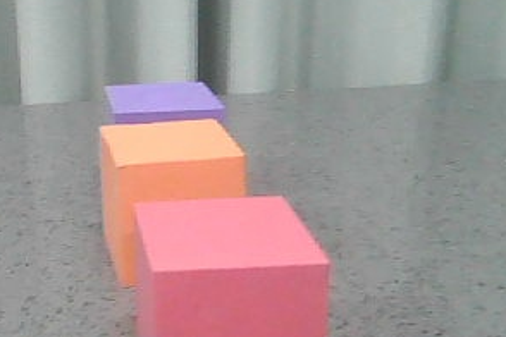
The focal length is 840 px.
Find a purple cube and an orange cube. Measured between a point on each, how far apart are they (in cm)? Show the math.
Purple cube: at (185, 98), depth ≈ 47.9 cm
Orange cube: at (166, 159), depth ≈ 37.6 cm
Offset across the image ≈ 4.4 cm
Depth offset = 47.9 - 37.6 = 10.3 cm
Distance = √(offset across the image² + depth offset²) = √(4.4² + 10.3²) = 11.2 cm
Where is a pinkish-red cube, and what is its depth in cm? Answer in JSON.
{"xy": [229, 269], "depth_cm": 27.7}
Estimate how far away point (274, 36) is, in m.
0.717
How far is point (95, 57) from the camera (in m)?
0.711
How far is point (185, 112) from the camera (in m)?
0.458
